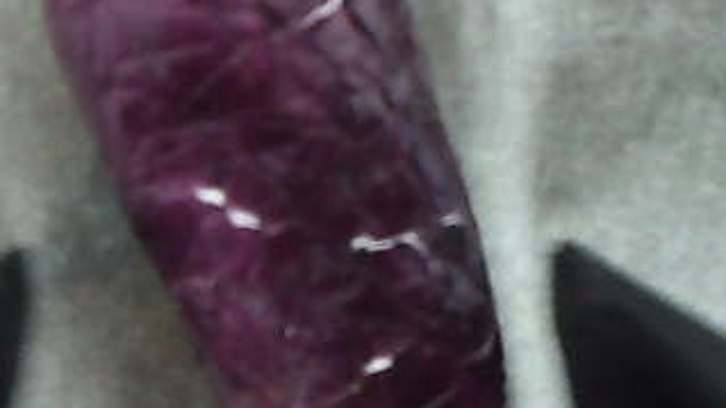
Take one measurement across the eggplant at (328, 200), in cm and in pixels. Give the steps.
Real size ≈ 3.4 cm
Opposite edges: (155, 264), (450, 156)
Size in the image = √((450 − 155)² + (264 − 156)²) = 314 px
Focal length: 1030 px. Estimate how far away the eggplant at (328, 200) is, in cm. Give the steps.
Distance from the camera = focal length × real size ÷ size in the image = 1030 × 3.4 ÷ 314 = 11.2 cm
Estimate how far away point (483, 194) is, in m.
0.151
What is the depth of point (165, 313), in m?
0.146
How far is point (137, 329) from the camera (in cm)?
14.5
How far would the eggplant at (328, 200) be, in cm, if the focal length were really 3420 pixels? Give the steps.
Distance from the camera = focal length × real size ÷ size in the image = 3420 × 3.4 ÷ 314 = 37.0 cm
